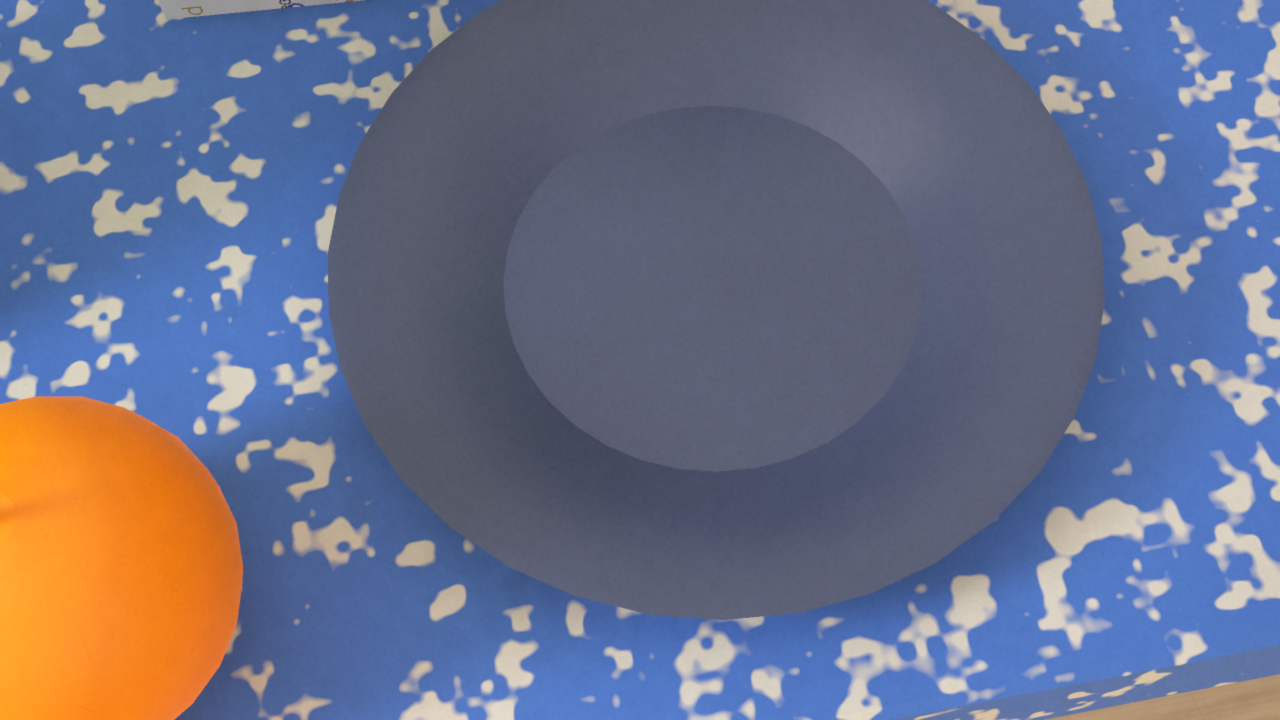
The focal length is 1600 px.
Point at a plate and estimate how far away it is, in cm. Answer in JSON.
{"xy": [716, 294], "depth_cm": 32.3}
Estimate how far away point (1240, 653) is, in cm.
29.5
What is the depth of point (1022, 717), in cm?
30.9
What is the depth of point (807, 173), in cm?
33.5
